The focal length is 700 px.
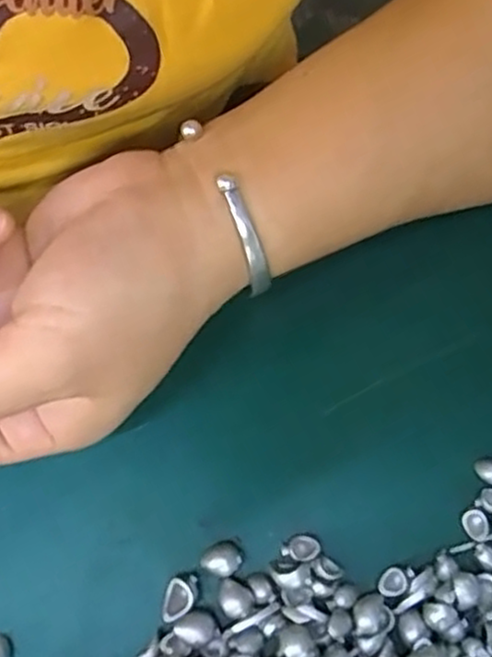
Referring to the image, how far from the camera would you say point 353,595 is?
22.6 centimetres

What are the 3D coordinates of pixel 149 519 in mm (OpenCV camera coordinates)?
(-30, 61, 237)

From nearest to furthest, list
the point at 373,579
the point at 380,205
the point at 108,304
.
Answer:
1. the point at 108,304
2. the point at 380,205
3. the point at 373,579

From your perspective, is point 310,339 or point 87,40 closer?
point 87,40

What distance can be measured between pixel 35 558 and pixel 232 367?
0.283ft

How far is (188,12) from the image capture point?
19.0cm

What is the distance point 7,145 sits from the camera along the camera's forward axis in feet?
0.774

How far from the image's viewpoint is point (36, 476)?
241 mm

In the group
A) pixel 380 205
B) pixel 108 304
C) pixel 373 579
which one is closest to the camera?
pixel 108 304

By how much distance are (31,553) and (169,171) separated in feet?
0.424

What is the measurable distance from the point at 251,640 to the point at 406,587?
1.95 inches

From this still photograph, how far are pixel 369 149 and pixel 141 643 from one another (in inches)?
6.49

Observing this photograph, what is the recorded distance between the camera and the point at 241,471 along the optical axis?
0.236 meters

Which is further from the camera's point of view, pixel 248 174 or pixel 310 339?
pixel 310 339

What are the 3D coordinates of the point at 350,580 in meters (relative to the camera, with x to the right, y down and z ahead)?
(0.033, 0.078, 0.228)

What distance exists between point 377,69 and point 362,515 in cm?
14.1

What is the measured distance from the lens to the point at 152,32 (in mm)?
193

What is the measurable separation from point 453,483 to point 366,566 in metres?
0.039

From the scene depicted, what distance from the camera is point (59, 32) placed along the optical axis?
189mm

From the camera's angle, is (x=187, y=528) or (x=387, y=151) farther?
(x=187, y=528)

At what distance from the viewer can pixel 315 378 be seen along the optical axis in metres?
0.235

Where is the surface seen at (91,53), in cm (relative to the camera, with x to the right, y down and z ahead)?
(-4.4, -7.8, 19.5)

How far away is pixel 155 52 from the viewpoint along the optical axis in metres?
0.199
